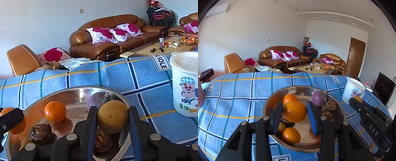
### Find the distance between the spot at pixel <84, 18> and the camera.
About 272.8 centimetres.

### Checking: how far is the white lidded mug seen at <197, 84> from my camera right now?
About 16.7 centimetres.

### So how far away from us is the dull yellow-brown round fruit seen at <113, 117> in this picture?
About 10.5 centimetres.

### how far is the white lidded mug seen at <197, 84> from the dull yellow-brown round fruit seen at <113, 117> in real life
About 14.9 centimetres.

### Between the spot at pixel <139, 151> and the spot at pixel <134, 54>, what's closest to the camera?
The spot at pixel <139, 151>.

